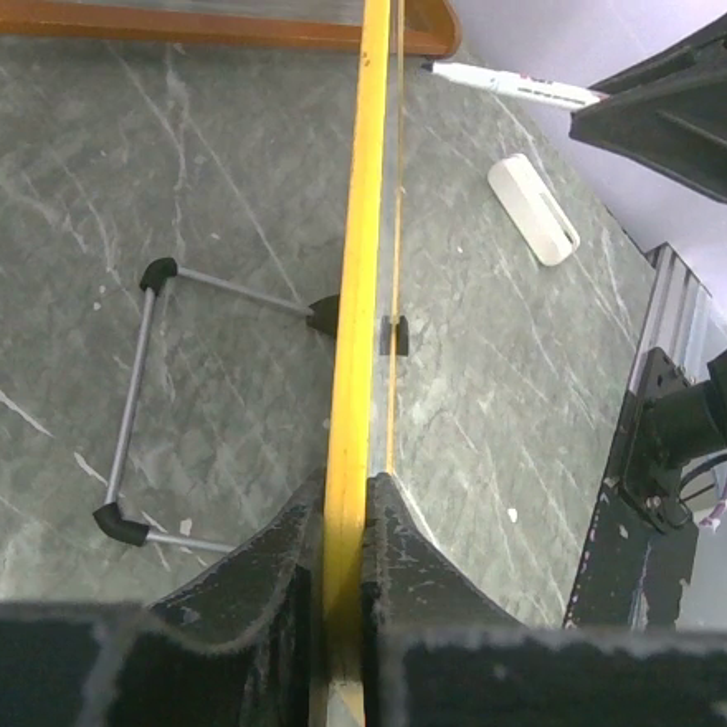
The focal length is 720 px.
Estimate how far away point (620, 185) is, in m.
0.805
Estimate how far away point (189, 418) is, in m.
0.373
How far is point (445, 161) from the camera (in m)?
0.611
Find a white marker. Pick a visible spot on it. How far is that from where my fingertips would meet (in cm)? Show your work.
Where the fingertips would meet: pixel (351, 485), depth ≈ 14.9 cm
White marker: pixel (508, 83), depth ≈ 30.9 cm
Forward = object depth - fingertip depth = 30.9 - 14.9 = 16.0 cm
Right of the fingertips ≈ 6.1 cm
Down from the fingertips ≈ -15.6 cm
Total distance = sqrt(forward^2 + right^2 + down^2) = sqrt(16.0^2 + 6.1^2 + (-15.6)^2) = 23.2 cm
